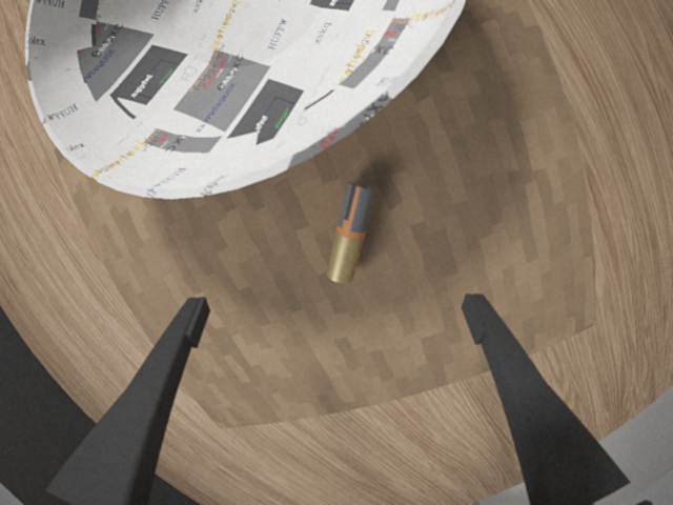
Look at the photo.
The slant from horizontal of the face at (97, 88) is 50°.
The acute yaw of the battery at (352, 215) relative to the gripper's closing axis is 77°.
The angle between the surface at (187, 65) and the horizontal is 32°.
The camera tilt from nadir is 22°.
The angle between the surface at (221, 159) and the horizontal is 60°.
